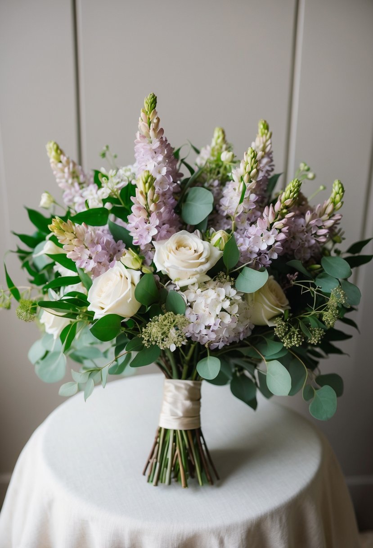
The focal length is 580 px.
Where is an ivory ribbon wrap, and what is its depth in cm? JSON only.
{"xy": [180, 405], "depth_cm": 79.8}
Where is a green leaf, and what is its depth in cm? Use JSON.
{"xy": [11, 285], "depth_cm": 81.8}
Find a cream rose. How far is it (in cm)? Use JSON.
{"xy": [185, 258], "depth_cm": 67.5}
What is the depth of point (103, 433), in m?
0.922
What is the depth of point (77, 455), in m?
0.864
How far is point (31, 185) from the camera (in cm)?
111.5
